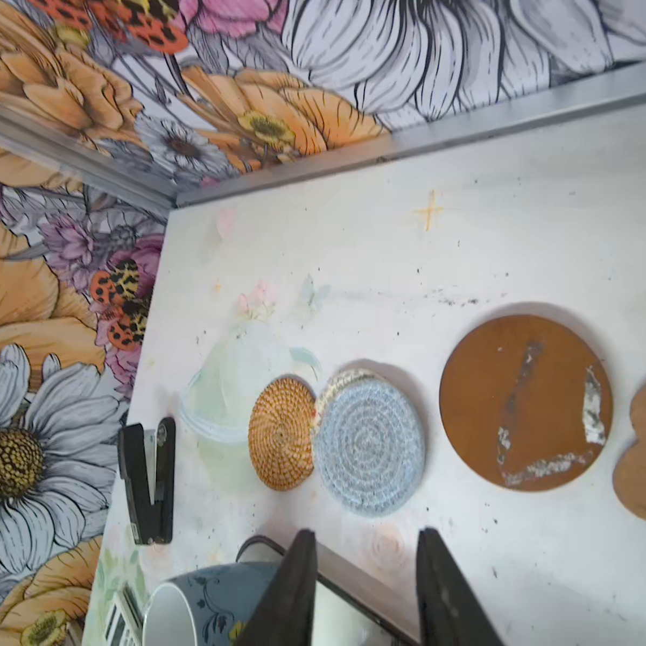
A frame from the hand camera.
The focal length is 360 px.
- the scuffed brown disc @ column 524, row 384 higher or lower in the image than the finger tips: higher
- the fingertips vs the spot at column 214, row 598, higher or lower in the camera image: higher
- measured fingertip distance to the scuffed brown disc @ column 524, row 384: 183 millimeters
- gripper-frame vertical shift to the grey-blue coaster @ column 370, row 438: 118 millimeters down
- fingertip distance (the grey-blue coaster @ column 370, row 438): 213 millimeters
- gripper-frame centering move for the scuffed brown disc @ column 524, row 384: 109 millimeters right / 45 millimeters down
